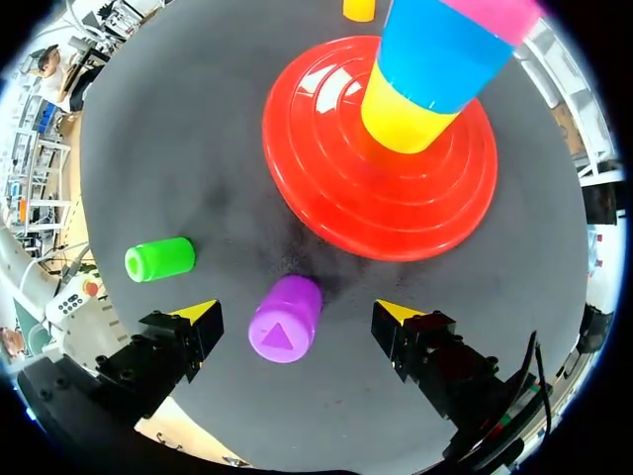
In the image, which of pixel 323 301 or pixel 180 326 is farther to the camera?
pixel 323 301

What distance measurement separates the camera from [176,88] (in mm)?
149

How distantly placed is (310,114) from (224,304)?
0.464 ft

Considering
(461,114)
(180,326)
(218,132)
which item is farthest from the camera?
(218,132)

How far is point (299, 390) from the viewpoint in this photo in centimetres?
13.4

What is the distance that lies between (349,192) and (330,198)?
0.010 m

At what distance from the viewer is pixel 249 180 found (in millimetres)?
137

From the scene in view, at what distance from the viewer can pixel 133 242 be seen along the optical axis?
0.518 ft

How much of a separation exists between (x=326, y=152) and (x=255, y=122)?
6.8cm

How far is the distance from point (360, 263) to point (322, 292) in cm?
3.0

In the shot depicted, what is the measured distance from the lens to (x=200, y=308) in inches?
3.49

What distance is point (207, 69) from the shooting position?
0.143 metres

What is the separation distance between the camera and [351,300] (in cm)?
12.7

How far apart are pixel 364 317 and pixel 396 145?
106mm

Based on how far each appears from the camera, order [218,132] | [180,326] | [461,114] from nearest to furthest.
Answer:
[180,326]
[461,114]
[218,132]

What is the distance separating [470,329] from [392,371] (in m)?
0.071

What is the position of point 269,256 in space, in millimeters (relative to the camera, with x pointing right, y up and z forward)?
(-23, -17, 135)

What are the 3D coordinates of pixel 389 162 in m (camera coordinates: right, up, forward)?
(0.045, 0.037, 0.102)

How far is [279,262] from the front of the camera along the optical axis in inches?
5.29

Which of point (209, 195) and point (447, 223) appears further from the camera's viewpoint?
point (209, 195)

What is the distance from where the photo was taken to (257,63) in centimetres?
13.5

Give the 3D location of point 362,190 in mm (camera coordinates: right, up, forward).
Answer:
(30, 21, 105)

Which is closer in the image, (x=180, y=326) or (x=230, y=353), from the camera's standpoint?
(x=180, y=326)
